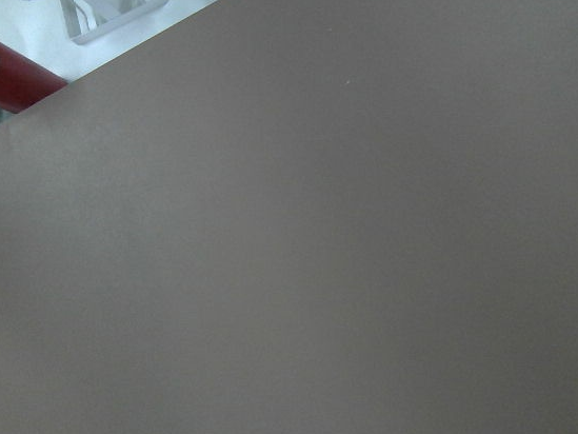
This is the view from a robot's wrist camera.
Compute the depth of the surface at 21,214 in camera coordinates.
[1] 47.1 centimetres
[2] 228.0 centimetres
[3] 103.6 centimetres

[1]

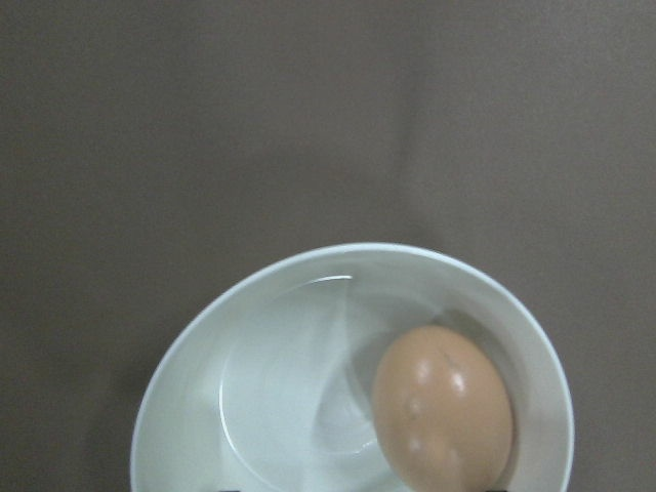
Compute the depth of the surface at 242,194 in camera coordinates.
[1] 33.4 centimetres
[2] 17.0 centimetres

[2]

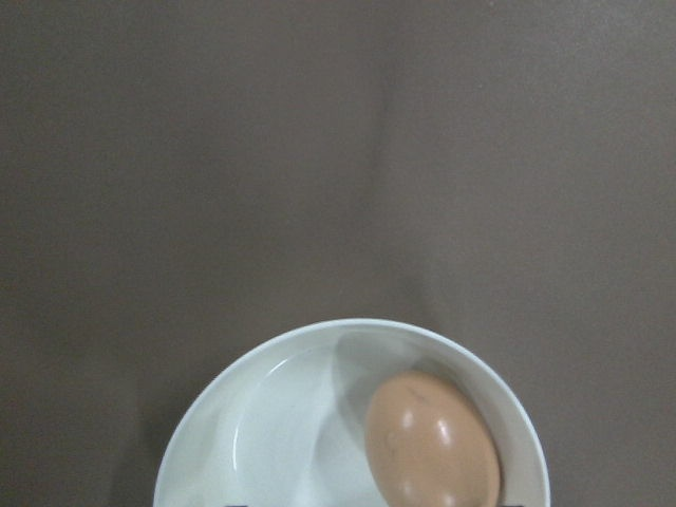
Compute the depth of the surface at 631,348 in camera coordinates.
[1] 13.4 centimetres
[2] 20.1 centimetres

[2]

